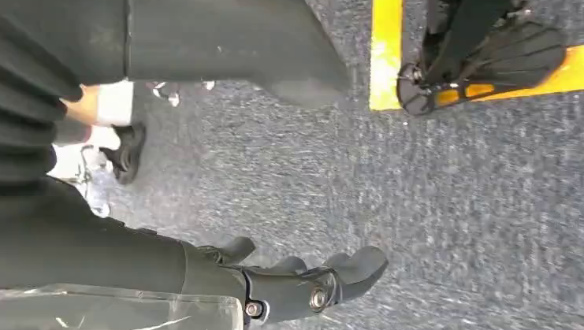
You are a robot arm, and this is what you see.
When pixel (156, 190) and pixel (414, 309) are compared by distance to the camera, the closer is pixel (414, 309).
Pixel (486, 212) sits 22 inches from the camera.
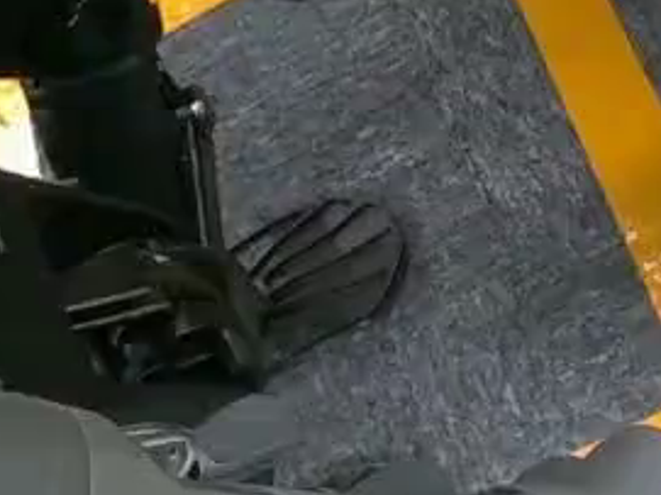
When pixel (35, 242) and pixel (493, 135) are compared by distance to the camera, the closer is pixel (35, 242).
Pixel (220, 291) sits 14 inches from the camera.
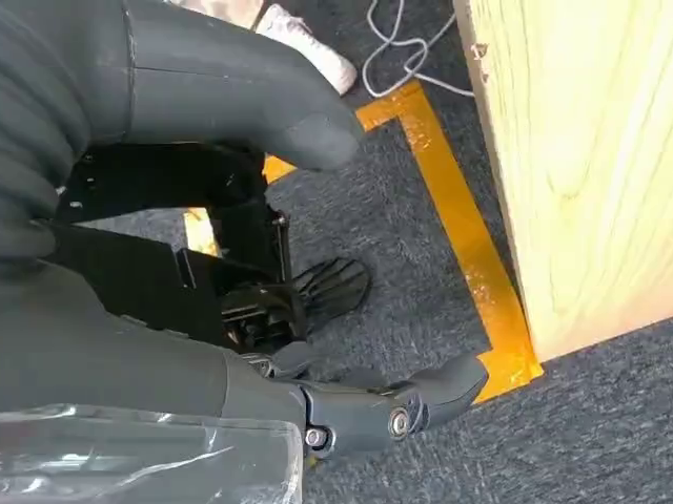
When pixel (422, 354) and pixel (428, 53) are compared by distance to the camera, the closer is pixel (422, 354).
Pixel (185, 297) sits 12 inches from the camera.
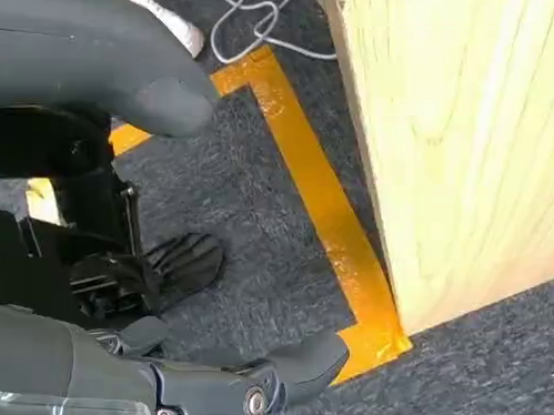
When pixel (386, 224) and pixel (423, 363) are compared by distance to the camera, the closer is pixel (386, 224).
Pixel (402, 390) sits 26 inches from the camera.
